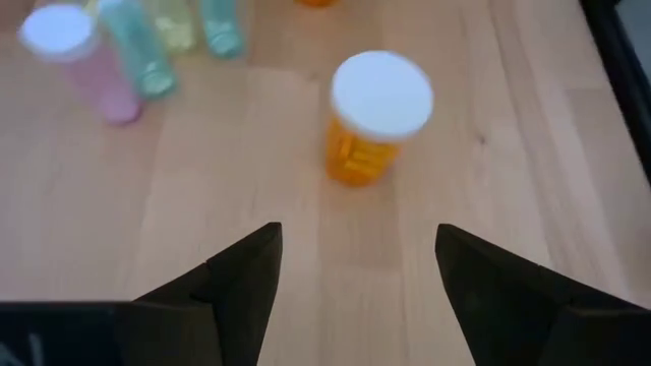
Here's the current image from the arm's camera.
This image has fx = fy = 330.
From the lens, the white cap located at (382, 93) is about 0.147 m away.
Only counting the approach direction, the bottle located at (59, 36) is forward of the fingertip plane by 0.055 m.
Relative to the end effector, the bottle located at (59, 36) falls on the left.
Compared with the fingertips, the white cap located at (382, 93) sits off to the side by 0.014 m right.
